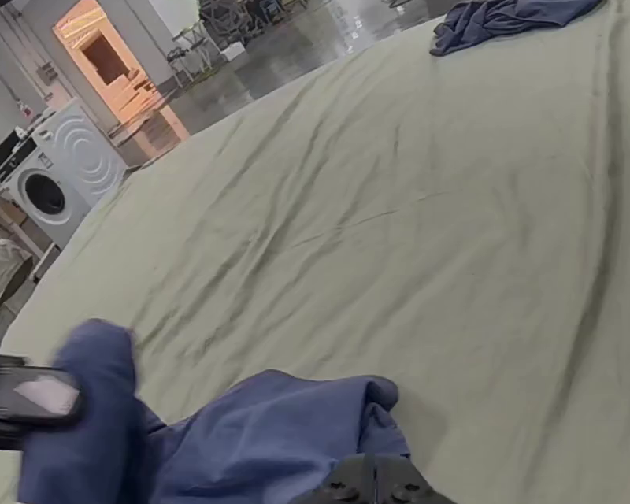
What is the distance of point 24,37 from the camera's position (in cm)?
651.4

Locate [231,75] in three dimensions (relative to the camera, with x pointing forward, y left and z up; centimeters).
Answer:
(518.8, 104.7, 213.5)

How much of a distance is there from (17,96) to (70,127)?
18.868ft

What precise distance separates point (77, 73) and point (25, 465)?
342.90 inches

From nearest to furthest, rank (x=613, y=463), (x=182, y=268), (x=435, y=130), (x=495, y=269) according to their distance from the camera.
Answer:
(x=613, y=463), (x=495, y=269), (x=435, y=130), (x=182, y=268)

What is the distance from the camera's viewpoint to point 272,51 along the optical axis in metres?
4.989

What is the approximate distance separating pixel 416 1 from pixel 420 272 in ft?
12.947

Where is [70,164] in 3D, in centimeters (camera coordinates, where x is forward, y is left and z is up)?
(276.2, 167.0, 59.7)

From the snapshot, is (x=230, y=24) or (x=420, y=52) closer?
(x=420, y=52)

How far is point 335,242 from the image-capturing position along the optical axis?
1.566 feet

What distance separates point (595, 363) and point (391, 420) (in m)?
0.134

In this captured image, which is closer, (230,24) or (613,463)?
(613,463)

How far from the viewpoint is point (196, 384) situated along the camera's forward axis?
0.424m

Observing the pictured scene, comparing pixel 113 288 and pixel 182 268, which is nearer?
pixel 182 268

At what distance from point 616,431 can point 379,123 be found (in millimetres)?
545

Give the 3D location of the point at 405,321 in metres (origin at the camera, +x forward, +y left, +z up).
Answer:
(0.346, -0.071, -0.055)

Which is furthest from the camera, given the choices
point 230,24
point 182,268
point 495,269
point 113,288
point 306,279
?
point 230,24

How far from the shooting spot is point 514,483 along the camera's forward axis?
212 mm

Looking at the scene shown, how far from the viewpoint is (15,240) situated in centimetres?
315.6

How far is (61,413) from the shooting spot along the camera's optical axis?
22.1 centimetres

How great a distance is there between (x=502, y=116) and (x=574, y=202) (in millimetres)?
201

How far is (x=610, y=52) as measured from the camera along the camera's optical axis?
0.486m

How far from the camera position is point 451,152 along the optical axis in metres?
0.494
